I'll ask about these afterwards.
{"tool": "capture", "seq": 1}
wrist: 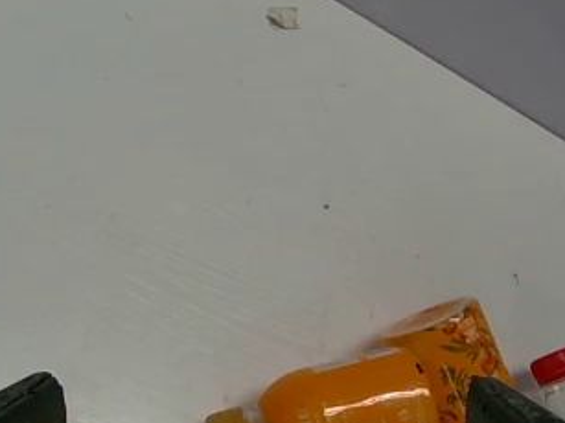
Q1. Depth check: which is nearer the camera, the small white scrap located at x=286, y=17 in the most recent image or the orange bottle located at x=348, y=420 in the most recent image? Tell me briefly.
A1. the orange bottle

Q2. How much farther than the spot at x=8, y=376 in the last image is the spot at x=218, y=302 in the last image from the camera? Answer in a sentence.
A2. The gap is 7.0 centimeters.

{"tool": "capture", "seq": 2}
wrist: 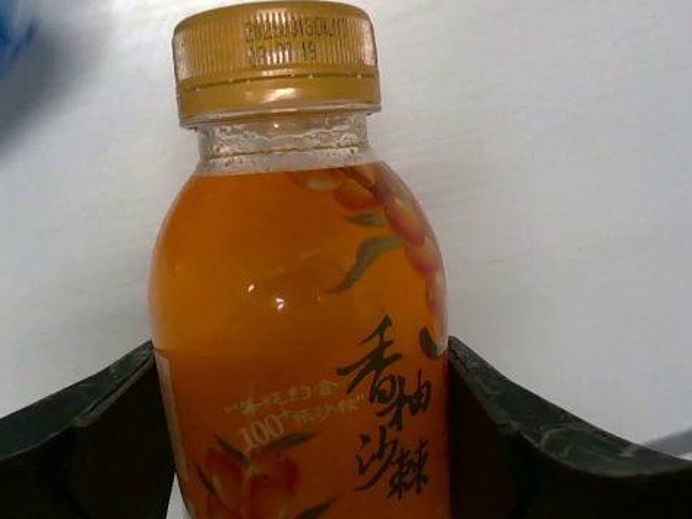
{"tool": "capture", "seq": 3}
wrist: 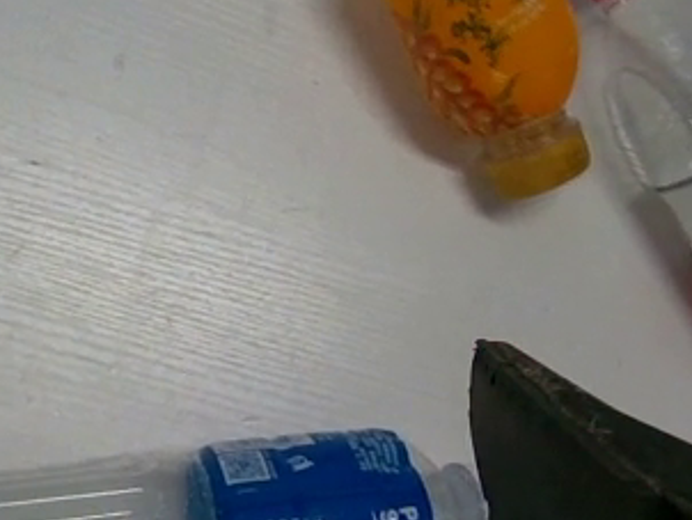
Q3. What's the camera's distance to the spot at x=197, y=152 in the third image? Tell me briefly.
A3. 34.3 centimeters or so.

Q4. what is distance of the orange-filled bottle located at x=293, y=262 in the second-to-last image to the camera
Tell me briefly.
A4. About 10.0 centimeters.

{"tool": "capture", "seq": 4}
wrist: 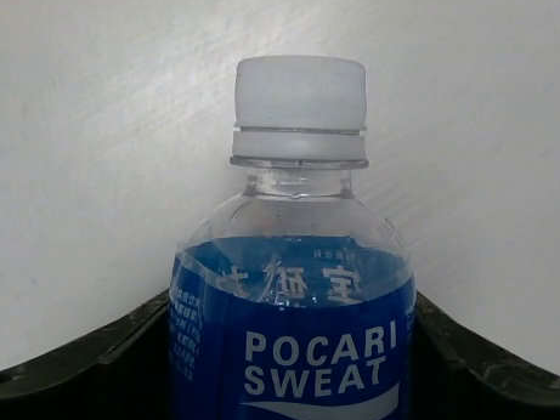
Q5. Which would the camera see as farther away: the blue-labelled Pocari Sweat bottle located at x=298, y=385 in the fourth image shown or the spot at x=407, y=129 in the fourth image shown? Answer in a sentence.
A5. The farther one is the spot at x=407, y=129 in the fourth image shown.

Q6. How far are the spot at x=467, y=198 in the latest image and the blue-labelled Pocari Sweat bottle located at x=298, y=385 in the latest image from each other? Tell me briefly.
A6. roughly 14.2 centimeters

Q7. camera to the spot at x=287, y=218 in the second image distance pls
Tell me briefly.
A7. About 10.2 centimeters from the camera.

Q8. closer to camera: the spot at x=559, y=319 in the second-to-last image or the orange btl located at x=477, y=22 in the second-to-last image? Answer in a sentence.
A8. I'd say the orange btl located at x=477, y=22 in the second-to-last image.

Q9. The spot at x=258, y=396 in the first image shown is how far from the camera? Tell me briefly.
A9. About 41.3 centimeters from the camera.

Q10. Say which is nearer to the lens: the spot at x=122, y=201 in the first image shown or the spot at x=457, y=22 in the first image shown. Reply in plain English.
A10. The spot at x=122, y=201 in the first image shown, I think.

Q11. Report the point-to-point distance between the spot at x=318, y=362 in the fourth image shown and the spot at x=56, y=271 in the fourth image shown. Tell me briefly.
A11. About 13.8 centimeters apart.

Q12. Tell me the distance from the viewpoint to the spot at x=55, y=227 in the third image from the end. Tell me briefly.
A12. Roughly 17.5 centimeters.

